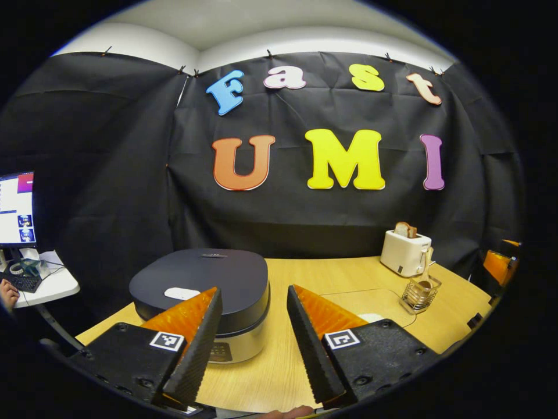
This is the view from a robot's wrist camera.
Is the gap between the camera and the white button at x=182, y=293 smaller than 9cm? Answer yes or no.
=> no
